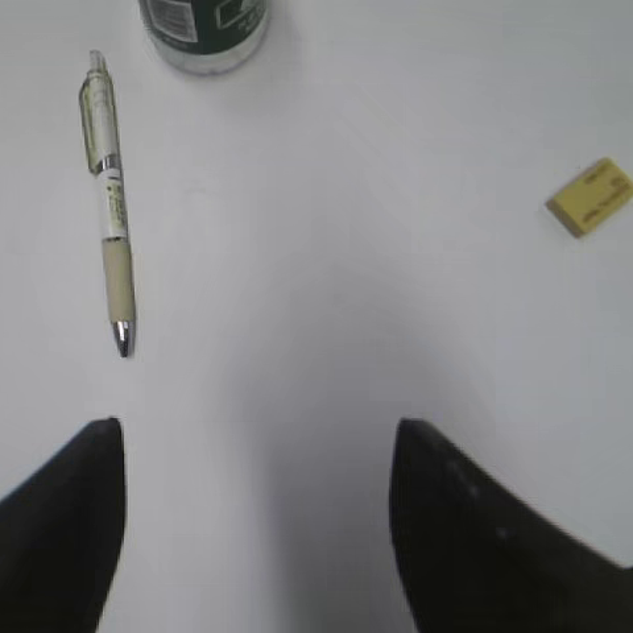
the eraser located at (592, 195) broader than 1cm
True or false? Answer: true
